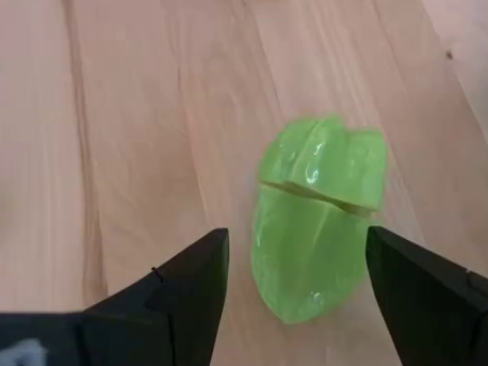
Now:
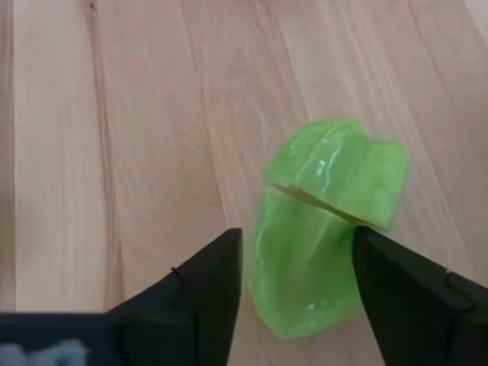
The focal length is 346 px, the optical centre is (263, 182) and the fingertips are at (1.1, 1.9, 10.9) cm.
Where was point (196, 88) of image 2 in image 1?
[173, 71]
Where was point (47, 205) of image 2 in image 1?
[23, 183]
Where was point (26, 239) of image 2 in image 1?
[1, 216]
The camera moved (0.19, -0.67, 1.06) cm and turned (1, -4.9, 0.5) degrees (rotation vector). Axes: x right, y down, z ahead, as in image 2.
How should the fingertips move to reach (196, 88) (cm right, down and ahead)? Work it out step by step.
Same point in image 1: (173, 71)
Lens distortion: small
Corrected for the turn = (173, 71) rotated by (-1, 4.9, -0.5) degrees = (203, 80)
Parallax in y = 80 - 88 = -8 px, too small to triangulate
Depth by eye ~ 16.9 cm
Right of the camera = (x - centre x) * depth / focal length = (196 - 263) * 16.9 / 346 = -3.3 cm
Down from the camera = (y - centre y) * depth / focal length = (88 - 182) * 16.9 / 346 = -4.6 cm
From the fingertips = (right, down, depth) - fingertips = (-3.3, -4.6, 16.9) - (1.1, 1.9, 10.9) = (-4.4, -6.5, 6.0) cm
Between the fingers? no
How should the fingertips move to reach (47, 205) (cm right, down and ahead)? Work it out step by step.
Same point in image 1: (23, 183)
Lens distortion: small
Corrected for the turn = (23, 183) rotated by (-1, 4.9, -0.5) degrees = (64, 191)
Parallax in x = 64 - 47 = 17 px
Pixels from centre = 64 - 263 = -199 px
Depth = (focal length * move right - pixels from centre * move ahead) / parallax = (346 * 0.19 - (-199) * 1.06) / 17 = (65.74 - (-210.94)) / 17 = 276.68 / 17 = 16.3 cm
Right of the camera = (x - centre x) * depth / focal length = (47 - 263) * 16.3 / 346 = -10.2 cm
Down from the camera = (y - centre y) * depth / focal length = (205 - 182) * 16.3 / 346 = 1.1 cm
From the fingertips = (right, down, depth) - fingertips = (-10.2, 1.1, 16.3) - (1.1, 1.9, 10.9) = (-11.3, -0.8, 5.4) cm
Between the fingers? no
